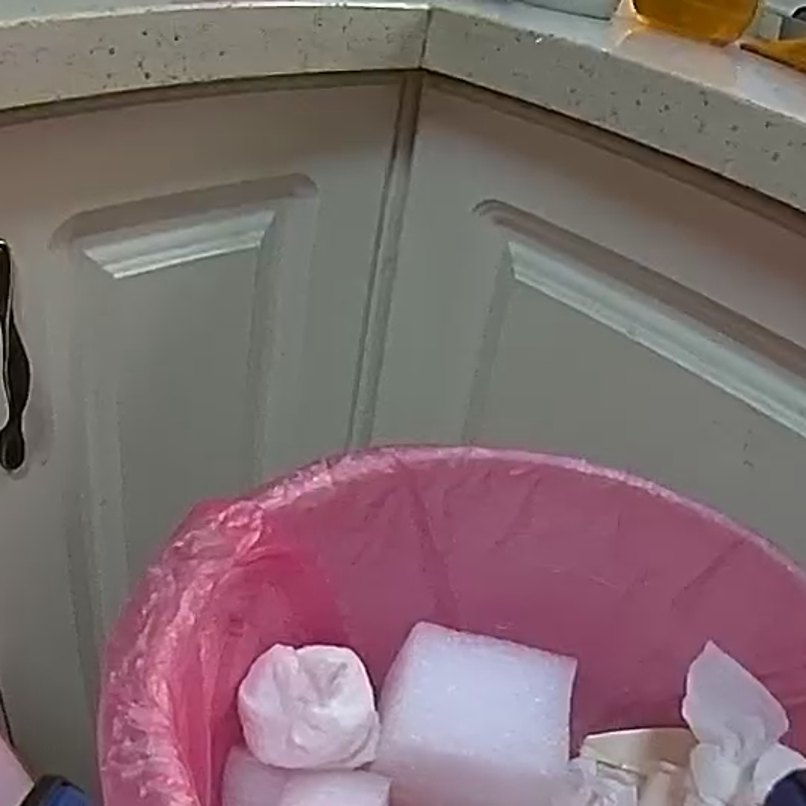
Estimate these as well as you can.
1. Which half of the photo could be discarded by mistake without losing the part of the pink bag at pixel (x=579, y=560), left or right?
Left
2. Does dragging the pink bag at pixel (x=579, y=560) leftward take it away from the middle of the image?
No
